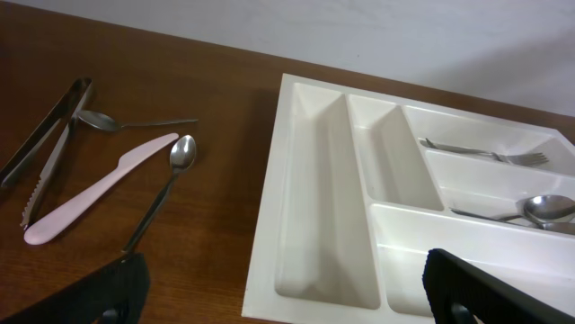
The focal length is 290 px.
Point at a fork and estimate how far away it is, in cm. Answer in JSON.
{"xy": [532, 158], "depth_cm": 44.3}
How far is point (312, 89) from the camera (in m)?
0.409
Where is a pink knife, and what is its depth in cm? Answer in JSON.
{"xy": [55, 221], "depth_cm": 23.9}
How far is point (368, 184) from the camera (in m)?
0.349
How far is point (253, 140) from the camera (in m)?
0.376
